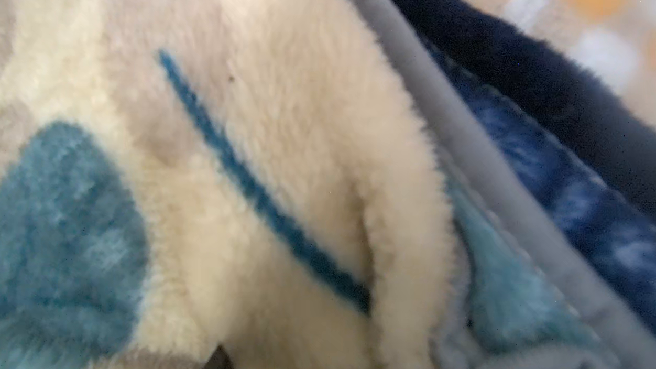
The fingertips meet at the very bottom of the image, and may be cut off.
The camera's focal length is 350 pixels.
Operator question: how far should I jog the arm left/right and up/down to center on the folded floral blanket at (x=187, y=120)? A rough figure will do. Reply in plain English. The offset is 3 centimetres left and 6 centimetres up.
